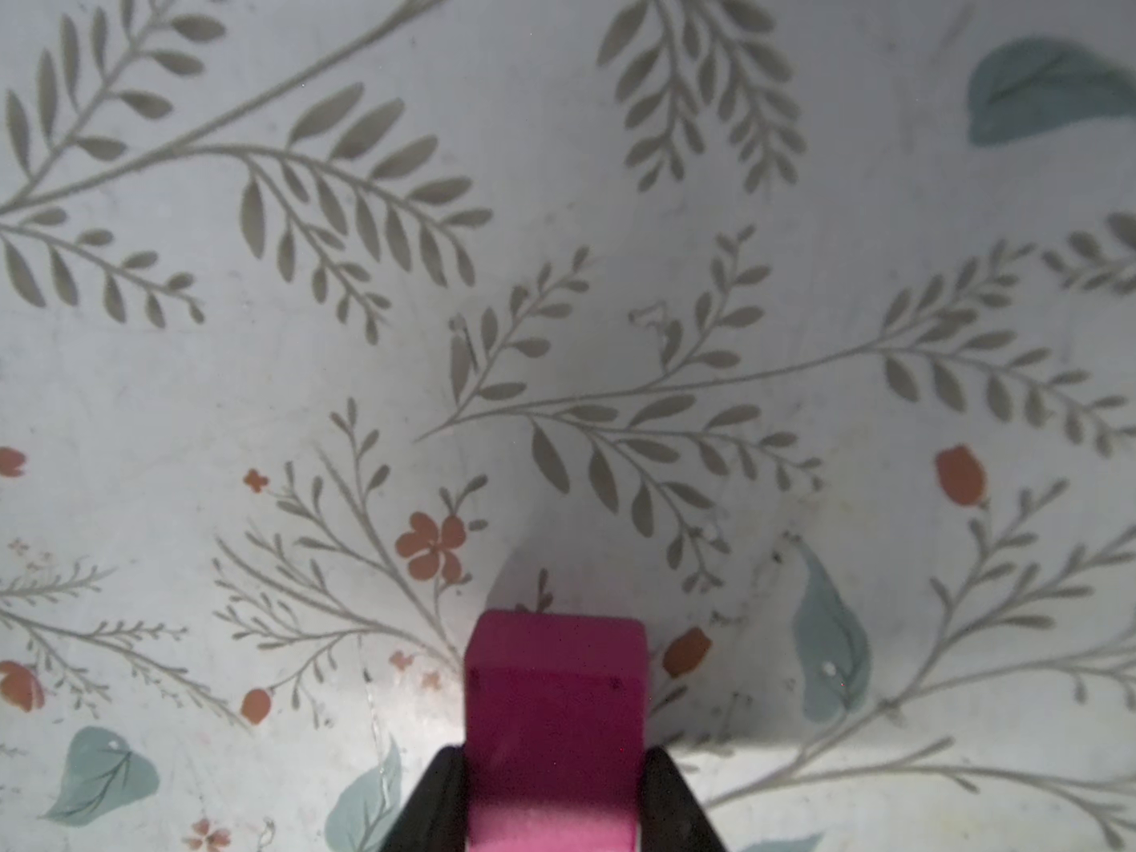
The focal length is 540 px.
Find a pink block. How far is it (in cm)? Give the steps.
Position in the image: (552, 669)
Edges: (470, 786), (636, 786)
Apparent size = 636 - 470 = 166 px
Actual size ~ 2.7 cm
Distance from the camera = focal length * actual size / apparent size = 540 * 2.7 / 166 = 8.8 cm
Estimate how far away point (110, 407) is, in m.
0.094
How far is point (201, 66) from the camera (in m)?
0.078
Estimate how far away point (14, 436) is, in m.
0.098
